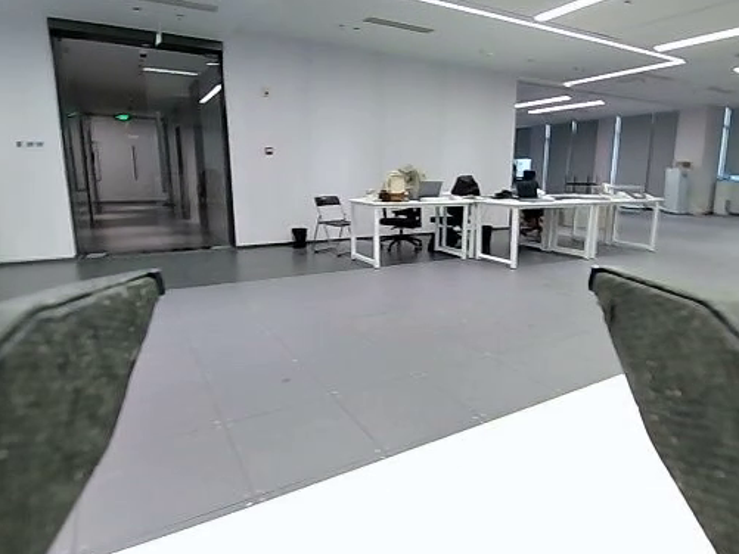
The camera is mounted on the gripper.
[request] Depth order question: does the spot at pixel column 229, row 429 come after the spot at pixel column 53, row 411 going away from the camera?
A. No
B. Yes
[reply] B
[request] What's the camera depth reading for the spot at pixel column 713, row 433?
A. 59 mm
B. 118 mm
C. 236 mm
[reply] A
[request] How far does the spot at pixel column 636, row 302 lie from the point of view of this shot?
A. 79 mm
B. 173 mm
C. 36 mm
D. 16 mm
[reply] A
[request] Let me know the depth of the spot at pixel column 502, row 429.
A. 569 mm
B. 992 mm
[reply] A
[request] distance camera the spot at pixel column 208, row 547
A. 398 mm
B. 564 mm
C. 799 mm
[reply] A
